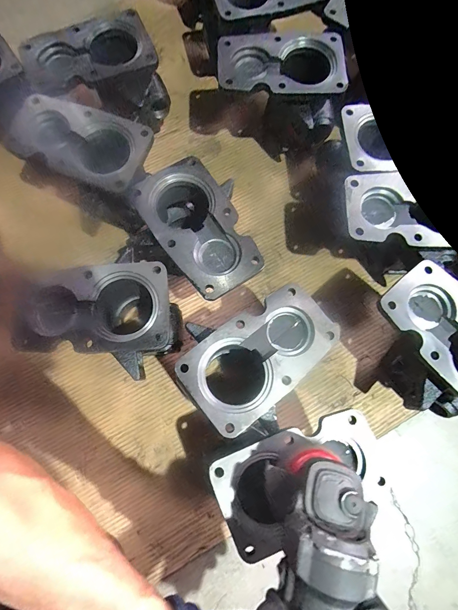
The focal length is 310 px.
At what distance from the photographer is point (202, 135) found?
58.3cm

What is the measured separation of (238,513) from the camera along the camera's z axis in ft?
1.045

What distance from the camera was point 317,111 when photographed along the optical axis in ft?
1.715

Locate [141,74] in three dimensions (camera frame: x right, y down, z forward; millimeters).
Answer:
(-133, -347, 475)

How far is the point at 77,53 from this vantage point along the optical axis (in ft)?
1.501

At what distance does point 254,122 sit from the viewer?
1.911 feet

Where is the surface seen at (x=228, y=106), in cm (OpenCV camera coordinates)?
(-0.2, -36.4, 58.6)

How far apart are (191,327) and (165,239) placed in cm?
11.9

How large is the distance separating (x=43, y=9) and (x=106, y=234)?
25.59 inches

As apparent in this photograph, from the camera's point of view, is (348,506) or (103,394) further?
(103,394)

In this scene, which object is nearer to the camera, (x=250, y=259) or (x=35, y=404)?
(x=250, y=259)

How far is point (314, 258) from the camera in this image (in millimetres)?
540

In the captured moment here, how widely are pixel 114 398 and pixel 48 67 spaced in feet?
1.636

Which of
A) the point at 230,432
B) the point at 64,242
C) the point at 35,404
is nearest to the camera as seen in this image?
the point at 230,432

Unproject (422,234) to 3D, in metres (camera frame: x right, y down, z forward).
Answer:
(0.252, -0.091, 0.419)

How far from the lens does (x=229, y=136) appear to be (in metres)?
0.589

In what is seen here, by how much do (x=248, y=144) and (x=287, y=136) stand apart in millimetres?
71

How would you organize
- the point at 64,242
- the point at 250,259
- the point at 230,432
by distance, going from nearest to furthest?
the point at 230,432
the point at 250,259
the point at 64,242

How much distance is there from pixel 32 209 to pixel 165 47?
0.409m

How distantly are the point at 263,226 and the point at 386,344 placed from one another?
0.285 meters

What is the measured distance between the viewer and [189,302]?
0.506 metres

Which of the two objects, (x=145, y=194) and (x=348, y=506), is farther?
(x=145, y=194)

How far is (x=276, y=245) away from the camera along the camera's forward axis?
1.783 feet
